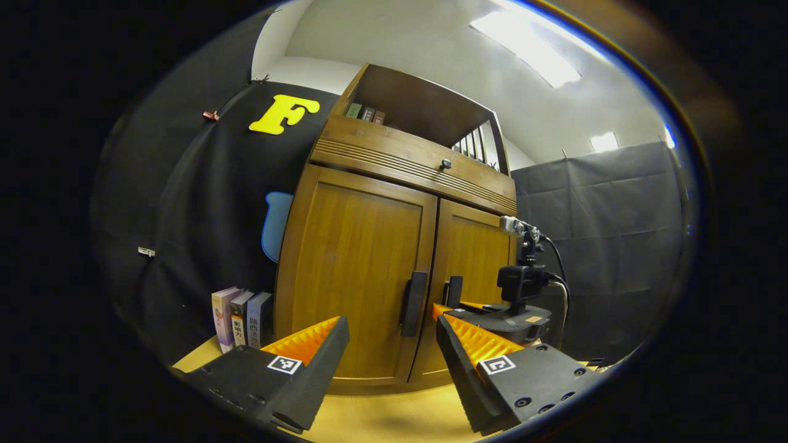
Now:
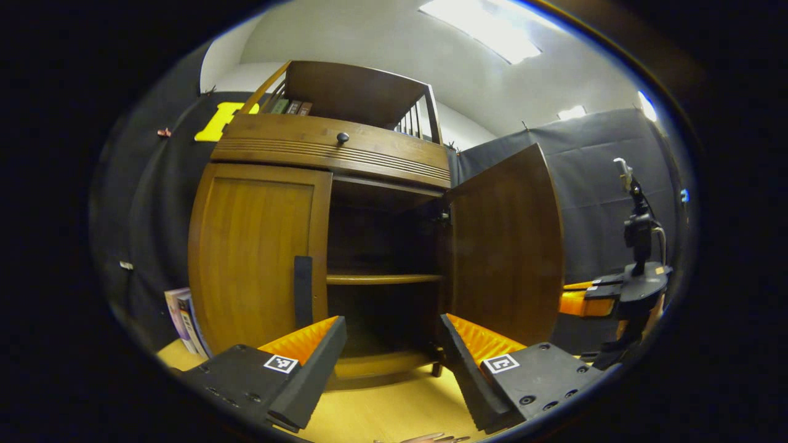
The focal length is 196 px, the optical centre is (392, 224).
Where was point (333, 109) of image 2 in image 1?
[400, 120]
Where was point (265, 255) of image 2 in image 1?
[375, 268]
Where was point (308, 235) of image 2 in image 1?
[416, 252]
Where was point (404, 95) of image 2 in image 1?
[471, 118]
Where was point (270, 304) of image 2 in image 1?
[371, 314]
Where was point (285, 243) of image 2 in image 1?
[396, 259]
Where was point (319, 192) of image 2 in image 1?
[427, 213]
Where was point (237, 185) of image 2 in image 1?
[346, 195]
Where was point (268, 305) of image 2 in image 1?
[369, 316]
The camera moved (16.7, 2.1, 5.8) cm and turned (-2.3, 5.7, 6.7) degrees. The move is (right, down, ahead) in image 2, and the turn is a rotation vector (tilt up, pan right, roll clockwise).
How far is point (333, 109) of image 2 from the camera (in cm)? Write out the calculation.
Same point in image 1: (400, 120)
Lens distortion: too large to triangulate
Depth by eye ≈ 75.8 cm
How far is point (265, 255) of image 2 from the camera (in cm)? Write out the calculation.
Same point in image 1: (375, 268)
Lens distortion: too large to triangulate
Depth by eye ≈ 29.1 cm
